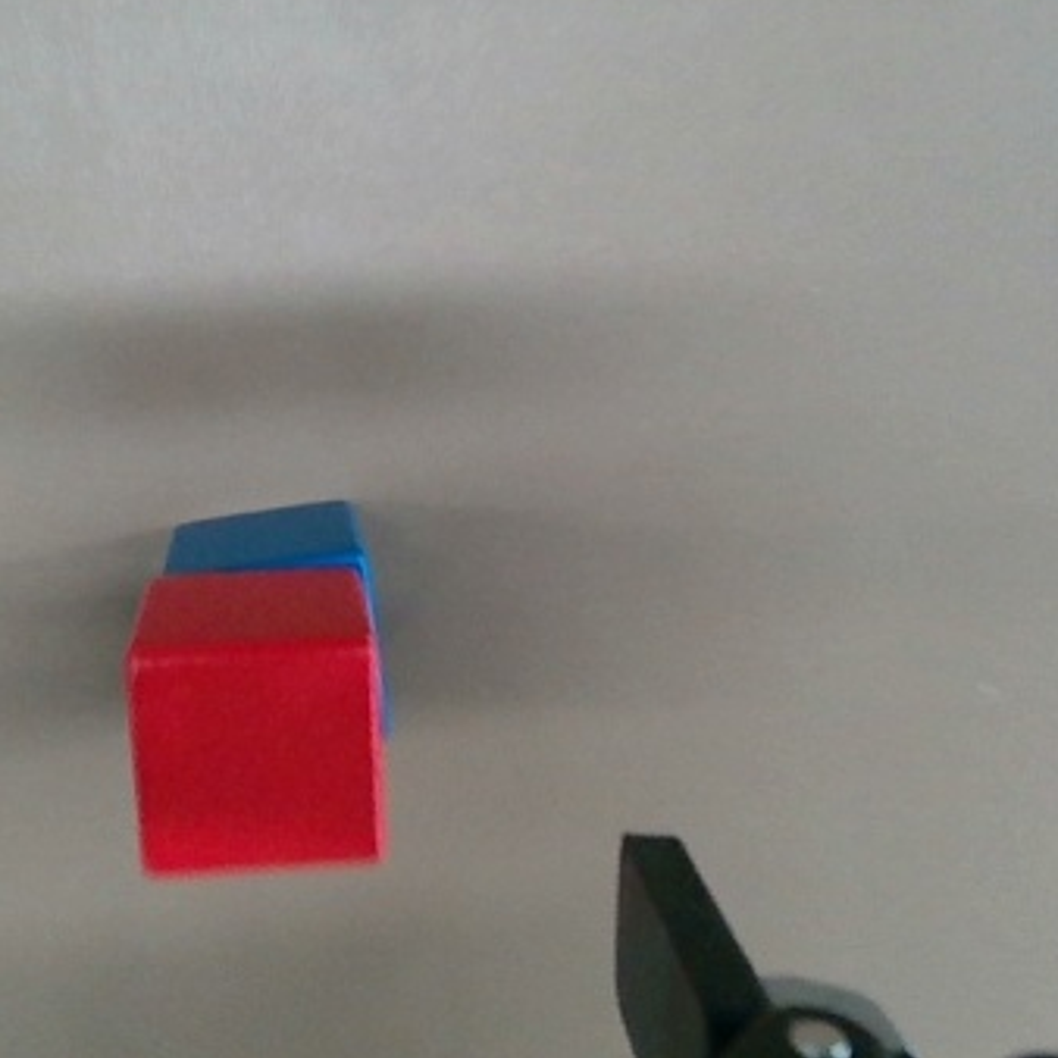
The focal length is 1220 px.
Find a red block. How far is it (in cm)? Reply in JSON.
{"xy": [258, 718], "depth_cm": 24.0}
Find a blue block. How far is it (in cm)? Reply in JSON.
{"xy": [270, 536], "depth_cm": 30.9}
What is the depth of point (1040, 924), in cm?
37.3
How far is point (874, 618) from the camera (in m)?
0.351
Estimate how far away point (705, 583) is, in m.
0.345
